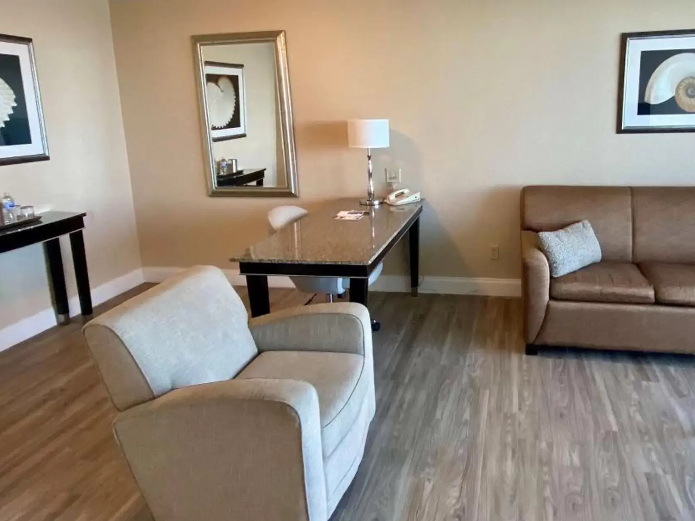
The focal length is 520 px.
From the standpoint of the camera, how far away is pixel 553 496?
1.99 metres

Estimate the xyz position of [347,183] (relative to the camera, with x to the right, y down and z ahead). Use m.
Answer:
(0.04, -0.62, 4.05)

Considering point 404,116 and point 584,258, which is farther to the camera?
point 404,116

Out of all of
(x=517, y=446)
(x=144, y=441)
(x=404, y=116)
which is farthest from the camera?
(x=404, y=116)

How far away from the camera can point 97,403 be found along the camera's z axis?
9.92 feet

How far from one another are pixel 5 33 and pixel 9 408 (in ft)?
7.52

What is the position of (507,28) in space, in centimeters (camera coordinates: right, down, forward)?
(113, -163, 333)

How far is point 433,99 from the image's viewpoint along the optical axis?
11.9ft

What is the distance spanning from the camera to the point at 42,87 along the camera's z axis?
3825 millimetres

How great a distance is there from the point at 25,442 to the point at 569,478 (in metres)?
2.44

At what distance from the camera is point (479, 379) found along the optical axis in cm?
283

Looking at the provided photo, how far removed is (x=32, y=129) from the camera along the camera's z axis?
12.4 feet

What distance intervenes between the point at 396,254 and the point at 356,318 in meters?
1.93

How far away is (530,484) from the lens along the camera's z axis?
6.77 feet

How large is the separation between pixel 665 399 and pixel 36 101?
14.1 ft

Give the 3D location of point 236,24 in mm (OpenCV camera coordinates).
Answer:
(-813, -1815, 3942)

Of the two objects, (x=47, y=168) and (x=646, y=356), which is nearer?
(x=646, y=356)

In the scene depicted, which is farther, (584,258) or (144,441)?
(584,258)

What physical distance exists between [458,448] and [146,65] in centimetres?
370

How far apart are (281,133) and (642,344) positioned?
295 cm

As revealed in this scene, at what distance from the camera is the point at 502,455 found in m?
2.24

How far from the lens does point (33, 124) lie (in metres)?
3.77

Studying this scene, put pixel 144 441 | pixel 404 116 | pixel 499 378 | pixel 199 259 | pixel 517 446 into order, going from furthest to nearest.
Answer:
1. pixel 199 259
2. pixel 404 116
3. pixel 499 378
4. pixel 517 446
5. pixel 144 441
